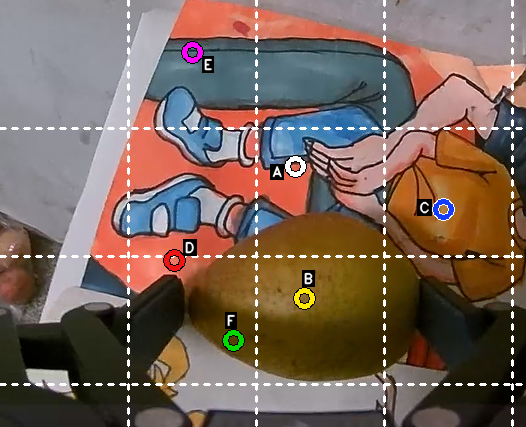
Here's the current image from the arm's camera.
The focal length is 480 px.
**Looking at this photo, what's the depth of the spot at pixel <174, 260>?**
17.2cm.

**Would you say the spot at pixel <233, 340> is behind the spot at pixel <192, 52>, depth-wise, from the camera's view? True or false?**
False.

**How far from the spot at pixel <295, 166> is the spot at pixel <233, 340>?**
7.9cm.

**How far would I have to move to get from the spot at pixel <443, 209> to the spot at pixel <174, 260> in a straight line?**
11.4cm.

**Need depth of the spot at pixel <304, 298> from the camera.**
13.4cm.

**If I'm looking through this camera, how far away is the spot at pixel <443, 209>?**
19.3cm.

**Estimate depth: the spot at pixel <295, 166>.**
19.1cm.

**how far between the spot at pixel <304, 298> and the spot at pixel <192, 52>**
13.3cm.

